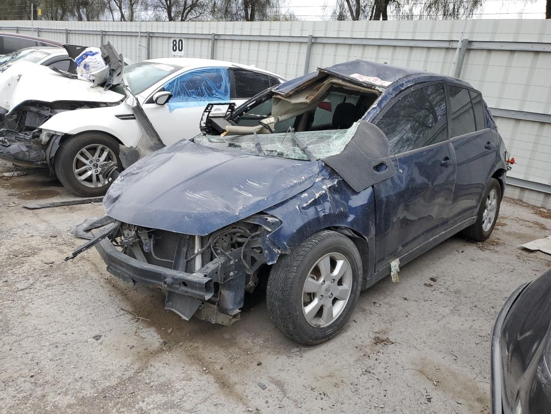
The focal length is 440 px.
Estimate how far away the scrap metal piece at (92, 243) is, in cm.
301.4
